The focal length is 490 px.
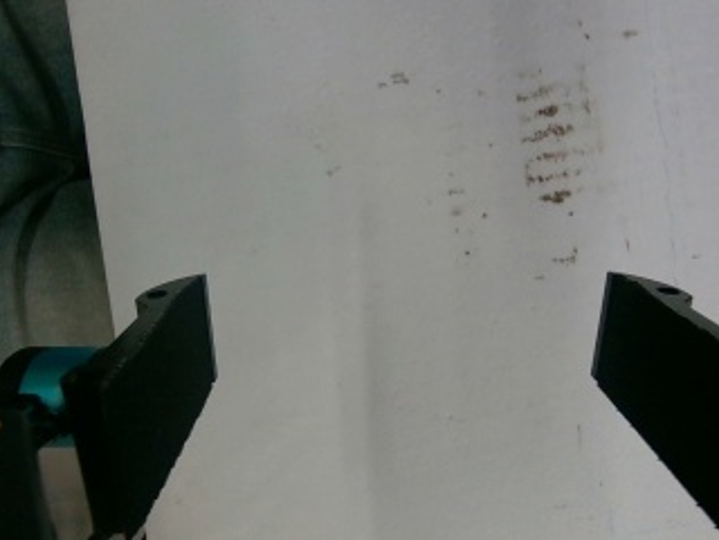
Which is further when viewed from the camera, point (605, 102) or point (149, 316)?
point (605, 102)

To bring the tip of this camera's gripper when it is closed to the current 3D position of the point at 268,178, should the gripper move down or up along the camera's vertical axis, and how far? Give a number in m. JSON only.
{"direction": "up", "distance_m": 0.054}

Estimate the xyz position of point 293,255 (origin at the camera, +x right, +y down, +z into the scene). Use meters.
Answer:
(-0.035, -0.008, 0.256)

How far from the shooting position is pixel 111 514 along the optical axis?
6.6cm

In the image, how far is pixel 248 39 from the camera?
0.249m

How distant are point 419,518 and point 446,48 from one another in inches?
9.96

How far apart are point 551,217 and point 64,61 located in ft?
1.187

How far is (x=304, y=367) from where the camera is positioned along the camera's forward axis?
0.852ft

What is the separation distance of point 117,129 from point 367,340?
0.169 metres

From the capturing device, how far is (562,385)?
0.883 feet

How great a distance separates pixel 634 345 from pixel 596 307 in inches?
7.64

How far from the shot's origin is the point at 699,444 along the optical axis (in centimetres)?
7.6

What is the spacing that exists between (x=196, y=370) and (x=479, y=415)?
209 millimetres

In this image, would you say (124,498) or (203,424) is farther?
(203,424)

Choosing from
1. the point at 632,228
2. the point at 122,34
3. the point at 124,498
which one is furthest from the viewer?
the point at 632,228

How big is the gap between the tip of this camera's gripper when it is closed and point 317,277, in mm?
148

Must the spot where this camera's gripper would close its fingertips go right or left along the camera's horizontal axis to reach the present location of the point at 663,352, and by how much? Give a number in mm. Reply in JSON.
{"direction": "right", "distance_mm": 45}

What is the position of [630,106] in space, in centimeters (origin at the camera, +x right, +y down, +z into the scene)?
(14.6, -8.8, 26.4)

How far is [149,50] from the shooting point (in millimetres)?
247

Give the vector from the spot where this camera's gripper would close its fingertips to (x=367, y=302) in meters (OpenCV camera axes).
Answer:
(-0.003, 0.011, 0.148)

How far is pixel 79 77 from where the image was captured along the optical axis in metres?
0.246

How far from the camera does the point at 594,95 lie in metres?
0.262

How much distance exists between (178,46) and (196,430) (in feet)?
0.657

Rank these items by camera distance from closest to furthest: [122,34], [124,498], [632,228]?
[124,498], [122,34], [632,228]

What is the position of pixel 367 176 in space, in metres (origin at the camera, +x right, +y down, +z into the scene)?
(0.004, -0.049, 0.257)

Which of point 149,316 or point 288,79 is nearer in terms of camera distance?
point 149,316

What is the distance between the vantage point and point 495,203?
0.262 m
